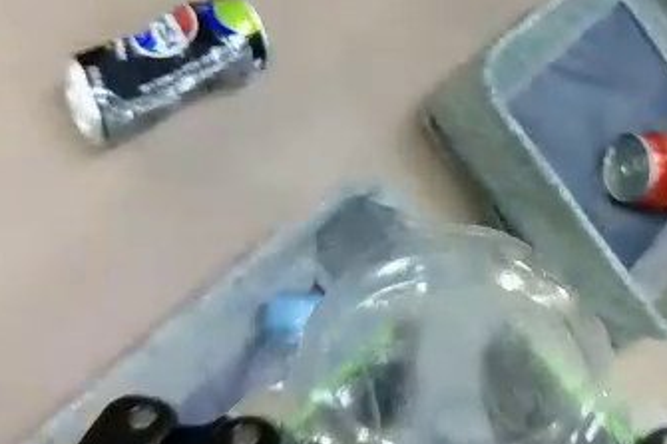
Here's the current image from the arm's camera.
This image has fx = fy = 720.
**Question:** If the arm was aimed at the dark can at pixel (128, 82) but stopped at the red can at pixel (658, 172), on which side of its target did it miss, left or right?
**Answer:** Right

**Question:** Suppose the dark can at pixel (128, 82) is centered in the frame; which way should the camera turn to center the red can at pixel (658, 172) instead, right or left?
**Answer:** Right

